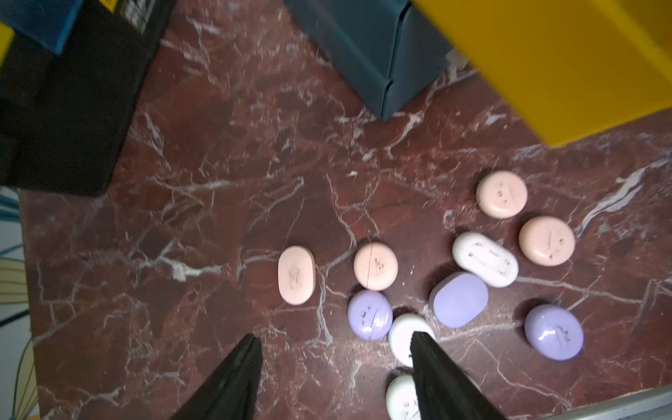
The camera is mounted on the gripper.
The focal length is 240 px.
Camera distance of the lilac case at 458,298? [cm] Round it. 24 cm
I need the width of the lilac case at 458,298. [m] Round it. 0.06 m
